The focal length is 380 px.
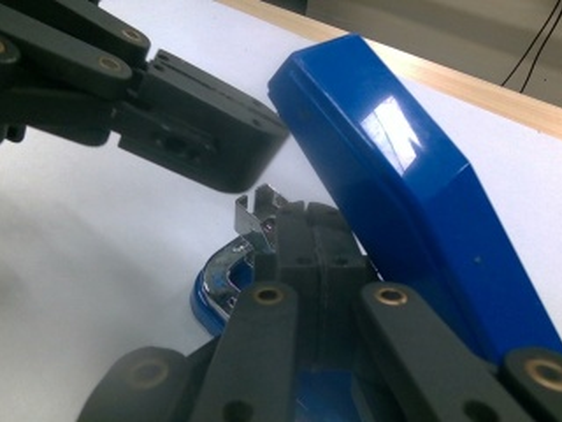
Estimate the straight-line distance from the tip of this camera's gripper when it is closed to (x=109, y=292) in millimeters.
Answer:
82

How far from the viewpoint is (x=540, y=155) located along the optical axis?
226 millimetres

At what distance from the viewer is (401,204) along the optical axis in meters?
0.070

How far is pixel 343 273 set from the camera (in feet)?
0.225

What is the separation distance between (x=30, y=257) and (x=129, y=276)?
0.140 ft

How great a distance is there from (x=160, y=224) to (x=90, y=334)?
55 millimetres

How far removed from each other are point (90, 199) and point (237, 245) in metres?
0.085

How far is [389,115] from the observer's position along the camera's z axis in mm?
74

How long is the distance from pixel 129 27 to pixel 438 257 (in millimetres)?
93

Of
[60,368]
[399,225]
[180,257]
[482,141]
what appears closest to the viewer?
[399,225]

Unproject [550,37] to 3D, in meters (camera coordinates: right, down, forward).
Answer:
(0.753, -0.484, 1.074)

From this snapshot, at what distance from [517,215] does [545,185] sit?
3.5cm

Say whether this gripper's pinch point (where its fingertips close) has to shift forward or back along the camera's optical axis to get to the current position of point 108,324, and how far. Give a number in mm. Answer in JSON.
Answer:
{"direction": "forward", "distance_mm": 21}

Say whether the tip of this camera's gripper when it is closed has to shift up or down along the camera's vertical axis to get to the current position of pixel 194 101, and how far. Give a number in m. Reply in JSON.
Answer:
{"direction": "up", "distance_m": 0.032}

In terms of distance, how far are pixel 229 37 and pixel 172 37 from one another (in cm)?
4.7

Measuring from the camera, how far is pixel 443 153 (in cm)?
7.5

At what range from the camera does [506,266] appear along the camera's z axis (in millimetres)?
77

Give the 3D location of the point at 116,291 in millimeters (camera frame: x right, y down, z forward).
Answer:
(-63, 30, 144)

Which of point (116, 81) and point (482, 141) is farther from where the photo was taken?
point (482, 141)

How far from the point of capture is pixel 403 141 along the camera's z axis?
0.073 m

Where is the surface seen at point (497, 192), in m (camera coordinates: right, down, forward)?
(0.113, -0.010, 0.200)

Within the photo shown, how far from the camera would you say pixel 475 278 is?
0.240 feet

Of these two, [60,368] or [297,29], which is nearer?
[60,368]

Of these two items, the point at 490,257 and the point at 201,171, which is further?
the point at 201,171

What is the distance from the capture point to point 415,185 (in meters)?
0.070

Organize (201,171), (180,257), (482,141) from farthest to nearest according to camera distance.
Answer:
1. (482,141)
2. (180,257)
3. (201,171)

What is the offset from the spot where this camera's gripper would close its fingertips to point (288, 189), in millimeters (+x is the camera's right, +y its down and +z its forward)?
(-3, -17, 79)
